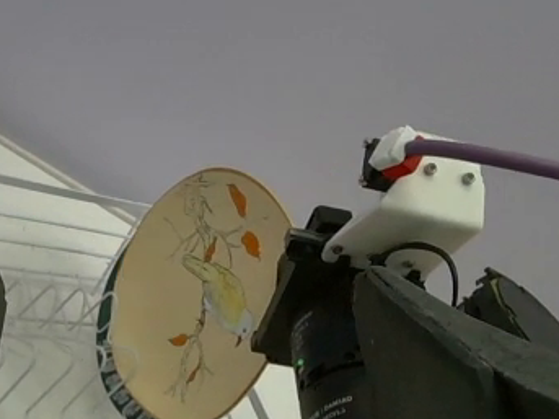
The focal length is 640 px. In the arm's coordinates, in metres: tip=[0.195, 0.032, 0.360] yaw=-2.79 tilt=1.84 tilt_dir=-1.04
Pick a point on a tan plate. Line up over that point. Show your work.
Tan plate: at (201, 260)
Going straight down, the gripper lands: below the image
Gap right in the image ~ 0.117 m
Gap up in the image ~ 0.294 m
Image right, in the arm's axes = (cos(yaw), sin(yaw)) = (cos(-2.79), sin(-2.79)) = (-0.939, -0.344)
Image up, in the arm's axes = (-sin(yaw), cos(yaw)) = (0.344, -0.939)
Move = gap right * image right + gap up * image up = 0.117 * (-0.939, -0.344) + 0.294 * (0.344, -0.939) = (-0.009, -0.316) m
Target = tip + move = (0.195, 0.032) + (-0.009, -0.316) = (0.186, -0.284) m
Distance to move = sqrt((-0.009)**2 + (-0.316)**2) = 0.316 m
Lined up to begin with (within 0.02 m)? 0.316 >= 0.02, so no
